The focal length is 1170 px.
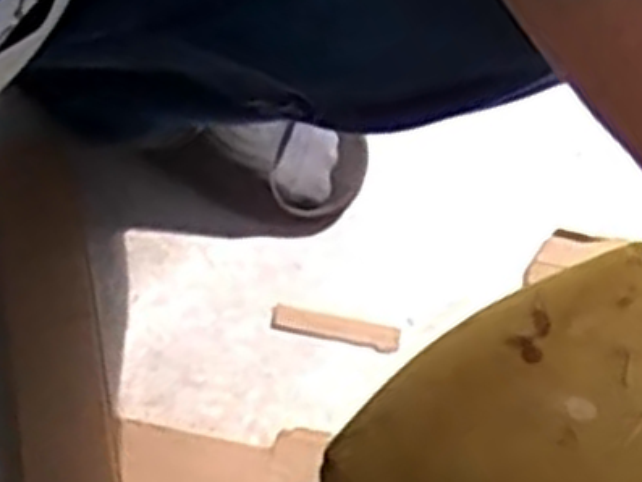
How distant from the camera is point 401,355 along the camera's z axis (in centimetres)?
78.2

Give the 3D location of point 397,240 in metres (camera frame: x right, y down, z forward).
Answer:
(0.054, -0.001, 0.832)

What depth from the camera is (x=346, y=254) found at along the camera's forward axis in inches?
32.46

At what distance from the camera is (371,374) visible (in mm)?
778

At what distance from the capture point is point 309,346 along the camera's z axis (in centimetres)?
78.4

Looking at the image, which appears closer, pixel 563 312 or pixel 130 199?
pixel 563 312

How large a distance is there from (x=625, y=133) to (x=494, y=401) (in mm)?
201

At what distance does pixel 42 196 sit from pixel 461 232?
295 millimetres

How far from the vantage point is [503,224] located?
823 mm

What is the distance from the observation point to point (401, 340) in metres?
0.785

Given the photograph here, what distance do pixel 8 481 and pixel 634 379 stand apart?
42.3 centimetres

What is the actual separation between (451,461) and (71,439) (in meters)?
0.329

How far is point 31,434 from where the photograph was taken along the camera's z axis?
2.484ft

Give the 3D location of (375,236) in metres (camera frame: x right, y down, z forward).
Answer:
(0.039, -0.003, 0.832)

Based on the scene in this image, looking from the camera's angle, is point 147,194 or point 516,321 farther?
point 147,194

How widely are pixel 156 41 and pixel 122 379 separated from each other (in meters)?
0.321

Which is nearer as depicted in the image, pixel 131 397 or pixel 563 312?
pixel 563 312

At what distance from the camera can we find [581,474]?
49.8 cm

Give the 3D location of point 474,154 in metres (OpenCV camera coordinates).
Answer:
(0.109, -0.062, 0.836)

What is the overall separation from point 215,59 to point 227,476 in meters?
0.331

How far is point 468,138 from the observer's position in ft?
2.745
